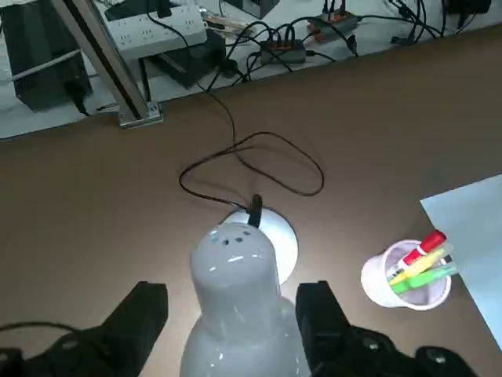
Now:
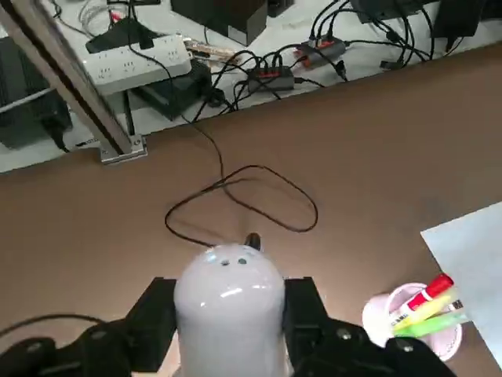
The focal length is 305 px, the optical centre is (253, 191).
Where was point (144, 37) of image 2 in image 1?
[162, 6]
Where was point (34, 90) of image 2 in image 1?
[58, 53]
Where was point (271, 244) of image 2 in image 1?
[279, 205]
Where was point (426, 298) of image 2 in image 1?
[420, 252]
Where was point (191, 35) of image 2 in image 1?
[207, 7]
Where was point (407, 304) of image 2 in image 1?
[403, 259]
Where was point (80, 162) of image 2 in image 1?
[100, 125]
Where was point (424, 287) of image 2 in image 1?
[419, 243]
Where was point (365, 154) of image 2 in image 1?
[371, 126]
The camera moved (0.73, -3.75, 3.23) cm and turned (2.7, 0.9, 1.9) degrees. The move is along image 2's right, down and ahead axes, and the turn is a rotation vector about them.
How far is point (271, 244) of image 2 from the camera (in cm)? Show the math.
Match in image 1: (279, 205)
Lens distortion: small
Without the rotation = (279, 205) rotated by (-2.7, -0.9, -1.9) degrees = (275, 219)
Parallax in y = 219 - 244 = -25 px
Pixels from centre = 219 - 191 = 28 px
Depth = (focal length × move down - pixels from centre × move ahead) / parallax = (305 × (-3.75) - 28 × 3.23) / (-25) = (-1143.75 - 90.44) / (-25) = -1234.19 / (-25) = 49.4 cm
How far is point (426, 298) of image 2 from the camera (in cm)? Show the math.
Match in image 1: (420, 252)
Lens distortion: small
Without the rotation = (420, 252) rotated by (-2.7, -0.9, -1.9) degrees = (418, 261)
Parallax in y = 261 - 298 = -37 px
Pixels from centre = 261 - 191 = 70 px
Depth = (focal length × move down - pixels from centre × move ahead) / parallax = (305 × (-3.75) - 70 × 3.23) / (-37) = (-1143.75 - 226.1) / (-37) = -1369.85 / (-37) = 37.0 cm
